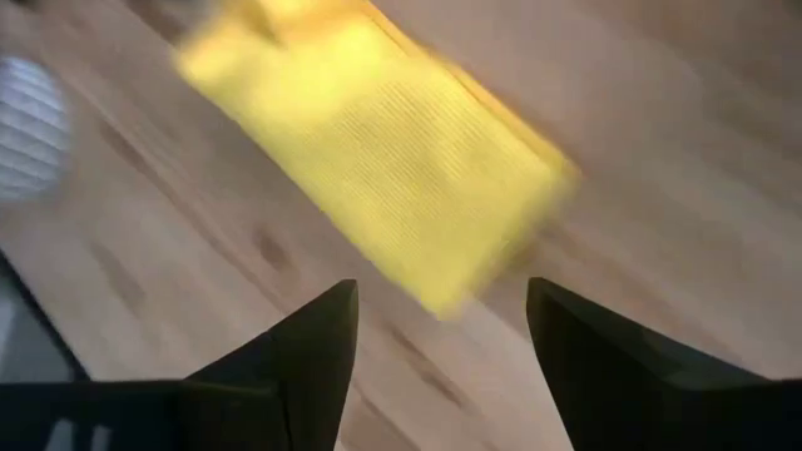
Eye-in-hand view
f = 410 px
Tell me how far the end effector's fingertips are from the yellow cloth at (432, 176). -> approximately 0.094 meters
